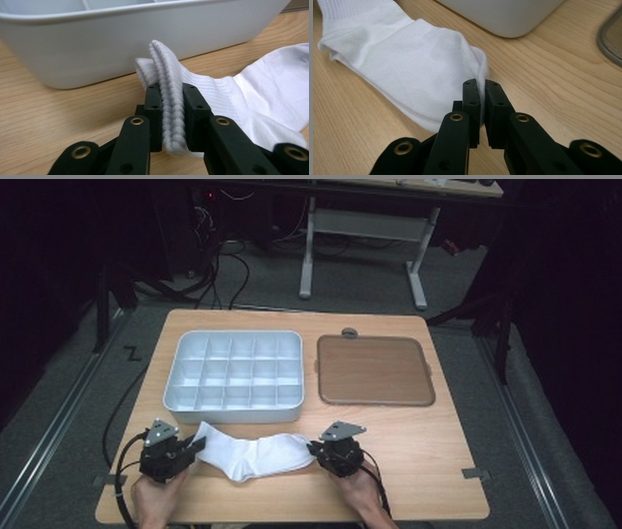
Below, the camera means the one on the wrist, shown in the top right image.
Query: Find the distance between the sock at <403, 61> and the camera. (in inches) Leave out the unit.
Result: 5.9
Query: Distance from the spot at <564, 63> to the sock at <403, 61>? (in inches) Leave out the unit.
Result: 6.1
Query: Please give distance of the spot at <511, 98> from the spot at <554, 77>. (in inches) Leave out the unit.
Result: 1.8
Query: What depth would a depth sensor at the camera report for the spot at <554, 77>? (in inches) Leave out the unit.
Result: 5.8
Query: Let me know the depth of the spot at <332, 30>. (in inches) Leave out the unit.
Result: 6.9
